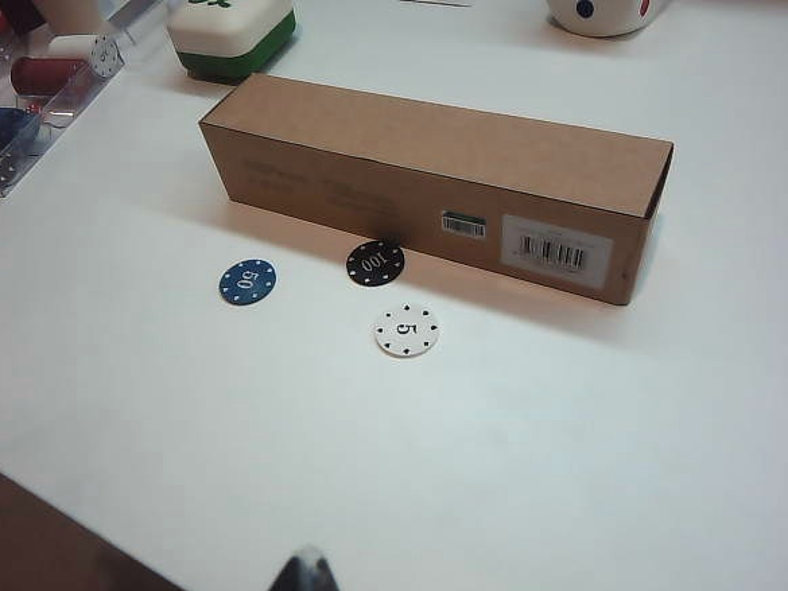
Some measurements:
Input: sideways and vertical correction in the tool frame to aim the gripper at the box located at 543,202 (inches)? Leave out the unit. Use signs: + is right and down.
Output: (3.9, 1.4)
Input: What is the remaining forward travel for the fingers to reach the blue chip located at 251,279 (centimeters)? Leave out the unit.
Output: 30.2
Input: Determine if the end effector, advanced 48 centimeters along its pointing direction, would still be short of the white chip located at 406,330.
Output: nope
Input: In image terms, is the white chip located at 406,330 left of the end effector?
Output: nope
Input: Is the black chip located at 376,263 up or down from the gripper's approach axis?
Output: down
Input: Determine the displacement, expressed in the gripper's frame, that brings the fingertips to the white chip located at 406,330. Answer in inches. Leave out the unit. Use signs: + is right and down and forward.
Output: (1.1, 4.5, 9.7)
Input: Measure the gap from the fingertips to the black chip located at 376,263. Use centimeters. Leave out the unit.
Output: 31.7
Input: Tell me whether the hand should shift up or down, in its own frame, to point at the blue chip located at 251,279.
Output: down
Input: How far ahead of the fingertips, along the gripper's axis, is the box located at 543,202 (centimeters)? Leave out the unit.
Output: 25.0
